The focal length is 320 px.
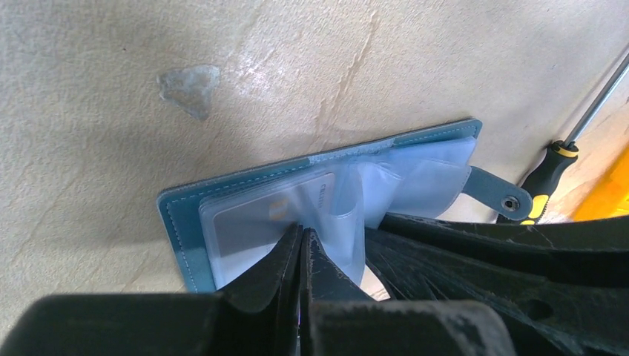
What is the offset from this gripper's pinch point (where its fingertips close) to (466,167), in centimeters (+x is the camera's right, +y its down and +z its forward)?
(9.4, -3.2, 3.7)

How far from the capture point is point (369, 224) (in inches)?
6.53

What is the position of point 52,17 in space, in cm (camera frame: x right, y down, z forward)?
(-5.7, -3.5, 6.7)

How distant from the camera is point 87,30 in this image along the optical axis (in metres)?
0.071

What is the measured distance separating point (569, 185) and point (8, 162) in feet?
1.517

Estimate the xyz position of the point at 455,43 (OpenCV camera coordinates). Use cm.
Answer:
(5.4, -5.5, 12.7)

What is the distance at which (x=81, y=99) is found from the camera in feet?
0.260

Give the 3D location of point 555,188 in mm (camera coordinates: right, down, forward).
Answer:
(192, 6, 257)

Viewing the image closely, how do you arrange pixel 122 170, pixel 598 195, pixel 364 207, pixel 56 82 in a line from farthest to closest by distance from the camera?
pixel 598 195, pixel 364 207, pixel 122 170, pixel 56 82

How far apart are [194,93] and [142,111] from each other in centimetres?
1.5

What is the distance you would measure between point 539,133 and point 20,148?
0.904 feet

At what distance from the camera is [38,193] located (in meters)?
0.090

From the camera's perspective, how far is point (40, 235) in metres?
0.099

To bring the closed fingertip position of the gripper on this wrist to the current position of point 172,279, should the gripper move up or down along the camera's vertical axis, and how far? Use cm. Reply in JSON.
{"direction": "down", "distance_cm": 2.1}

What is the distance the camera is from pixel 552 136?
9.43 inches

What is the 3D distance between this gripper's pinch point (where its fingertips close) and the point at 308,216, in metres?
0.009

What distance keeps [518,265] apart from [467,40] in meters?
0.095

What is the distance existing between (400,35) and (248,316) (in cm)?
10.5

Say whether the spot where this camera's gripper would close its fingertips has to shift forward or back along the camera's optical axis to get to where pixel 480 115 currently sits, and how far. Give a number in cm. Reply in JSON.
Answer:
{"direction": "forward", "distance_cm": 2.4}

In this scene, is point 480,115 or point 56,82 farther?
point 480,115

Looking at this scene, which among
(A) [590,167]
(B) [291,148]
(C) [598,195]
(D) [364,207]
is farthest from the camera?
(C) [598,195]

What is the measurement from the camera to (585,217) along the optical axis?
472mm

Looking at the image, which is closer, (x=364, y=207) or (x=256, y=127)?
(x=256, y=127)

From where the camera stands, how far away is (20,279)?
106mm

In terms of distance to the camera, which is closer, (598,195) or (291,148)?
(291,148)

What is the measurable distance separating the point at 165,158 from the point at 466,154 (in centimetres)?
15.2

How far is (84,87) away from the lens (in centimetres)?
7.8
